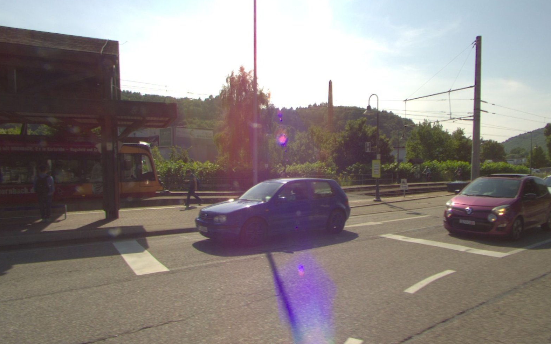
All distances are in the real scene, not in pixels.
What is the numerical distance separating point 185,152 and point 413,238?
42.8 m

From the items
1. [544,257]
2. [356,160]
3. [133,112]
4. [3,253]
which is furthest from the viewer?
[356,160]

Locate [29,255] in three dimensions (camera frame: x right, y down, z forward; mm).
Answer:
(-4797, 1582, 6869)

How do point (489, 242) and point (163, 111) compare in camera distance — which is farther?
point (163, 111)

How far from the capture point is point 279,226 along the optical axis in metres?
7.79

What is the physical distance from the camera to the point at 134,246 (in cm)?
767

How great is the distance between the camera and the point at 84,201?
1696cm

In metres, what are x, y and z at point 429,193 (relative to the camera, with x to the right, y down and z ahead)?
(10.82, 1.44, 23.75)

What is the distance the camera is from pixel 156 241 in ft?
26.8

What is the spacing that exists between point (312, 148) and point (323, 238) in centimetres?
4746

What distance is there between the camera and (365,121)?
41.1 m

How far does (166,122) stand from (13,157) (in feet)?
33.0

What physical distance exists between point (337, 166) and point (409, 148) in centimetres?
3059

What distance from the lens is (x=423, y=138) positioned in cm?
6173

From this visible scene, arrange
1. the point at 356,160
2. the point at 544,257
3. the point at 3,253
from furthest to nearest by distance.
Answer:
1. the point at 356,160
2. the point at 3,253
3. the point at 544,257

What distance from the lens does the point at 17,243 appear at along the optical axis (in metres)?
7.54

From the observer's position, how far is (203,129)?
2546 inches

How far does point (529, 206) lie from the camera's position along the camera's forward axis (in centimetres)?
798

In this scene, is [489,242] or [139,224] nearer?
[489,242]

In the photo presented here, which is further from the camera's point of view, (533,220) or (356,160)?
(356,160)

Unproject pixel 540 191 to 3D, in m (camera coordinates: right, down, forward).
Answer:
(6.88, 0.49, 8.68)

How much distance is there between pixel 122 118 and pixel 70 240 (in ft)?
15.5

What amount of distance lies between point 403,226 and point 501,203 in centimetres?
283
